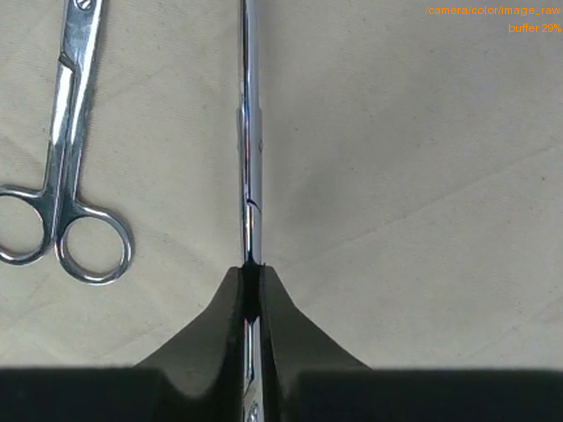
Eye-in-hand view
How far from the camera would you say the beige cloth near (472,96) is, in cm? 14.7
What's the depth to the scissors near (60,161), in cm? 15.2
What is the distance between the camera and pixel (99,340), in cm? 17.8
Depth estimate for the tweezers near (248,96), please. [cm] 14.4
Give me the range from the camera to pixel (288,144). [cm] 15.2
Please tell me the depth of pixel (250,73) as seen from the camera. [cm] 14.1
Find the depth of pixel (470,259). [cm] 16.7
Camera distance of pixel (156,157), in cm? 15.3
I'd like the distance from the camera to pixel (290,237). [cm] 16.4
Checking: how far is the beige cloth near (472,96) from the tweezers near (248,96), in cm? 6.4
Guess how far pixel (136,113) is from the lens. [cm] 14.7
